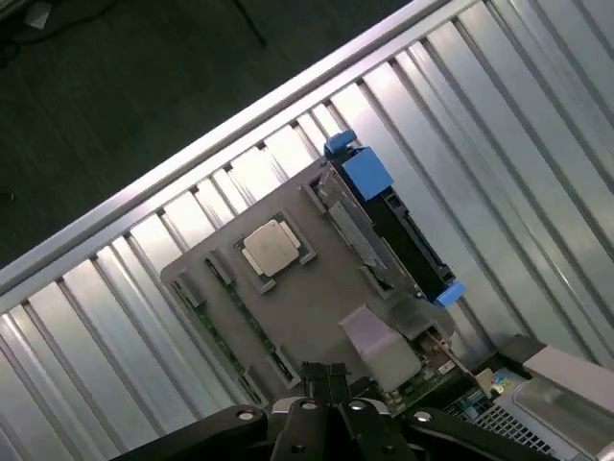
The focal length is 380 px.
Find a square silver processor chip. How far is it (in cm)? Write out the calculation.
Pixel: (271, 248)
Endpoints: (250, 263), (292, 232)
Size in pixels = √((292 - 250)² + (263 - 232)²) = 52 px
Physical size ≈ 4.8 cm
Depth = focal length · physical size / size in pixels = 380 · 4.8 / 52 = 35.1 cm
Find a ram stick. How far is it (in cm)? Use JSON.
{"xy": [247, 312], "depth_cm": 36.2}
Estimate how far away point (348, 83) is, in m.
0.383
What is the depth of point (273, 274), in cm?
36.1
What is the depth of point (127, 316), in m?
0.371
